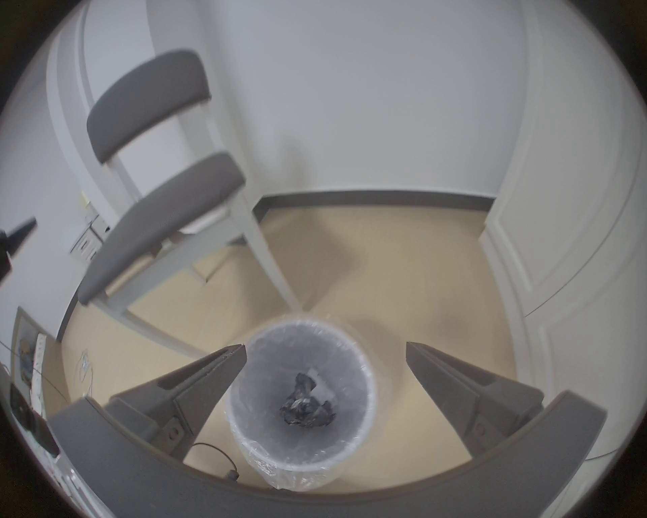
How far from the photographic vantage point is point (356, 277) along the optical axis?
0.594m

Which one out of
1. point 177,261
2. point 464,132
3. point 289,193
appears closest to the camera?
point 177,261

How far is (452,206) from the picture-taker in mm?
718

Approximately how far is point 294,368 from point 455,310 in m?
0.490

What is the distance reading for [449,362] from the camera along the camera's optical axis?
0.060m

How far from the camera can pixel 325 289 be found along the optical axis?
58.5 centimetres

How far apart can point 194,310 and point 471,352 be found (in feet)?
3.233

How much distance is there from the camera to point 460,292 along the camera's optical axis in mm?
480

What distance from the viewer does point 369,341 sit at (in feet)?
1.483

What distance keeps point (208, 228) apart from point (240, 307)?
44.6 cm

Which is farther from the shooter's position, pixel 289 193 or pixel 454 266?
pixel 289 193

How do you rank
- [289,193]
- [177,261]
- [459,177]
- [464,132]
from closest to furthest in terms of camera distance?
[177,261] → [464,132] → [459,177] → [289,193]

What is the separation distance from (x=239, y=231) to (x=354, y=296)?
40.6 cm

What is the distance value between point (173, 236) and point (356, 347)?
0.301 meters

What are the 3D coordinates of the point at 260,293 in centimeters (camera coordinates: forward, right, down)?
(61.6, -23.0, 12.6)

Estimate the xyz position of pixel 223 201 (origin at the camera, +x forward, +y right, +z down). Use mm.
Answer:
(206, -132, -77)

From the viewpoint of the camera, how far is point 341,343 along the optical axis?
0.831 ft

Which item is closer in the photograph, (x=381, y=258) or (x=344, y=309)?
(x=344, y=309)

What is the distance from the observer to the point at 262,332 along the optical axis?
270 mm

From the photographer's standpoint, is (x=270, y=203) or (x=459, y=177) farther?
(x=270, y=203)

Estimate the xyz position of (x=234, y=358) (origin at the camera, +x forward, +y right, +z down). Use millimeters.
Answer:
(80, -48, 54)

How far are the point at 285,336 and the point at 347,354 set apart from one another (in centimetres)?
10.9

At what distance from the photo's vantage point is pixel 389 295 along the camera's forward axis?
52.8cm
